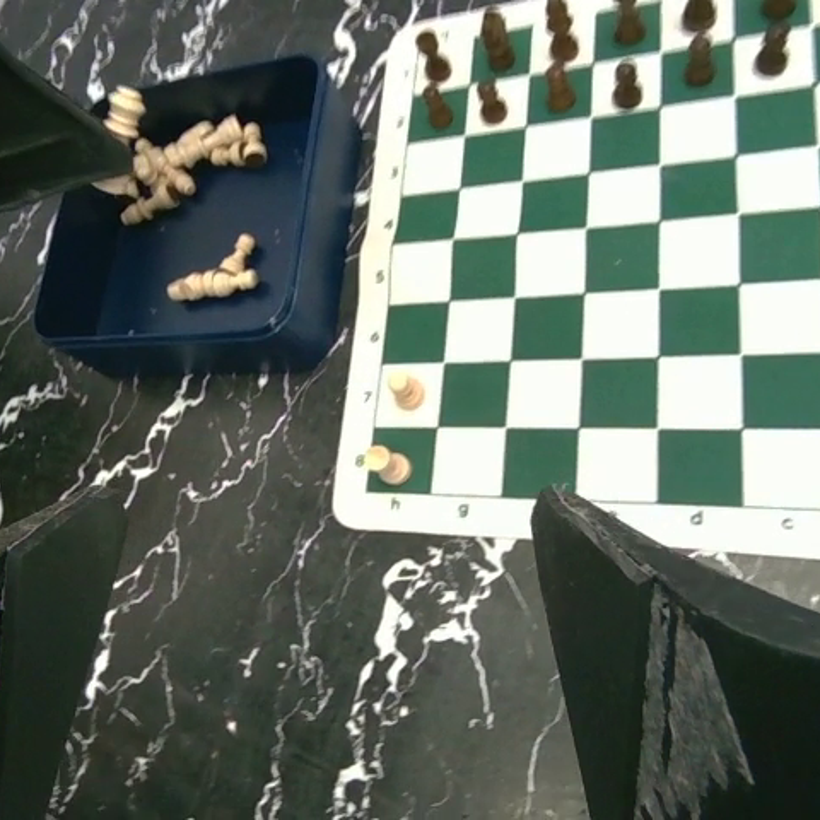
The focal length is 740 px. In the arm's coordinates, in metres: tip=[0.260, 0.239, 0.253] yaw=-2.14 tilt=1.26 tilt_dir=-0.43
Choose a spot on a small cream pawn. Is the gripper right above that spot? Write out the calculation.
Small cream pawn: pixel (388, 462)
Spot straight below the gripper: (540, 610)
Error right in the image ≈ -0.063 m
Error up in the image ≈ 0.074 m
Image right, in the arm's axes = (cos(yaw), sin(yaw)) = (cos(-2.14), sin(-2.14)) = (-0.539, -0.842)
Image up, in the arm's axes = (-sin(yaw), cos(yaw)) = (0.842, -0.539)
Move = error right * image right + error up * image up = -0.063 * (-0.539, -0.842) + 0.074 * (0.842, -0.539) = (0.096, 0.013) m
Target = tip + move = (0.260, 0.239) + (0.096, 0.013) = (0.356, 0.252) m
Distance to move = sqrt(0.096^2 + 0.013^2) = 0.097 m
Lined up (within 0.02 m)? 0.097 >= 0.02, so no
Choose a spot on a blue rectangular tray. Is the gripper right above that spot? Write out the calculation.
Blue rectangular tray: pixel (122, 306)
Spot straight below the gripper: (540, 610)
Error right in the image ≈ -0.264 m
Error up in the image ≈ 0.217 m
Image right, in the arm's axes = (cos(yaw), sin(yaw)) = (cos(-2.14), sin(-2.14)) = (-0.539, -0.842)
Image up, in the arm's axes = (-sin(yaw), cos(yaw)) = (0.842, -0.539)
Move = error right * image right + error up * image up = -0.264 * (-0.539, -0.842) + 0.217 * (0.842, -0.539) = (0.325, 0.105) m
Target = tip + move = (0.260, 0.239) + (0.325, 0.105) = (0.585, 0.344) m
Distance to move = sqrt(0.325^2 + 0.105^2) = 0.342 m
Lined up (within 0.02 m)? 0.342 >= 0.02, so no
